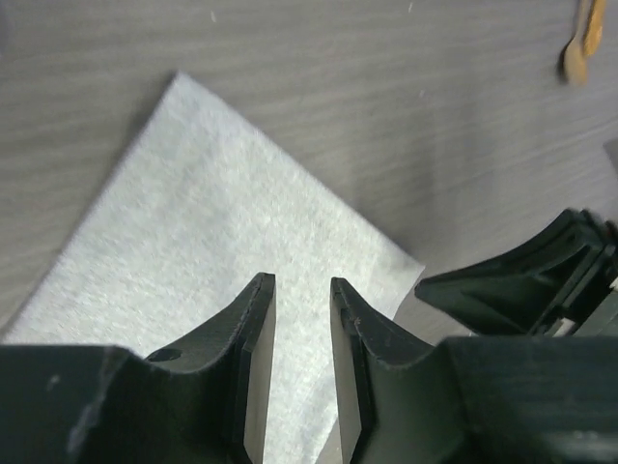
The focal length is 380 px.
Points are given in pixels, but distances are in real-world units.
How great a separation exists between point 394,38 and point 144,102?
0.190 m

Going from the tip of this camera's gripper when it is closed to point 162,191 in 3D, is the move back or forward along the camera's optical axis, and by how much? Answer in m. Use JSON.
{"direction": "forward", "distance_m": 0.082}

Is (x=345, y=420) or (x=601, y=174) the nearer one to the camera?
(x=345, y=420)

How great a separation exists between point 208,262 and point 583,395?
9.56 inches

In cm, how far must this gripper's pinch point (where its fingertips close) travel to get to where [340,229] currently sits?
15.9

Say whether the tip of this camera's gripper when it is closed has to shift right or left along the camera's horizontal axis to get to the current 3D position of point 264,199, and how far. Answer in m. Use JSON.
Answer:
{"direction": "left", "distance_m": 0.029}

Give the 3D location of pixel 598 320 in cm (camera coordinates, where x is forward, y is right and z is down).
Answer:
(22.3, 17.2, 5.1)

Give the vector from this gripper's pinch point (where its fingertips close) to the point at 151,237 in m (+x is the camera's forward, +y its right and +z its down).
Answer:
(0.085, -0.095, -0.016)

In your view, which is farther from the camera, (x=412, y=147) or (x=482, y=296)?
(x=412, y=147)

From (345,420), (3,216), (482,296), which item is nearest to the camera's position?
(345,420)

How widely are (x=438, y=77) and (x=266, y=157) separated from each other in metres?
0.170

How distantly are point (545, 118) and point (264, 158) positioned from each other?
1.087ft

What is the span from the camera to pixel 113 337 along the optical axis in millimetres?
237

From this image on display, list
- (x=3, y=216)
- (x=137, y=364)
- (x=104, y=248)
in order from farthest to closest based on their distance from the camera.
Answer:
(x=104, y=248), (x=3, y=216), (x=137, y=364)

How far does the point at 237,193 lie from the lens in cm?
25.5

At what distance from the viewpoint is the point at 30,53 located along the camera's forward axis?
0.185m

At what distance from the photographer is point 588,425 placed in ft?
0.097

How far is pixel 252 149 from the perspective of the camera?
0.253 meters

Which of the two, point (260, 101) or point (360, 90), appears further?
point (360, 90)

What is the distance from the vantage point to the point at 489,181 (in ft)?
1.265

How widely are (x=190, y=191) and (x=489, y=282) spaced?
8.29 inches

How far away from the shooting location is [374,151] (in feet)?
0.998

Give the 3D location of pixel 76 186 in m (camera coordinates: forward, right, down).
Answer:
(0.208, -0.129, -0.027)

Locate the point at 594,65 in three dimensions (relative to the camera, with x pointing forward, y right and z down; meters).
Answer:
(0.430, 0.326, -0.194)

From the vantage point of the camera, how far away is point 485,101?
0.354 metres

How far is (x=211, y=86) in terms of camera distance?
23.0cm

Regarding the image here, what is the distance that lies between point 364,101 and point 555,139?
0.277 metres
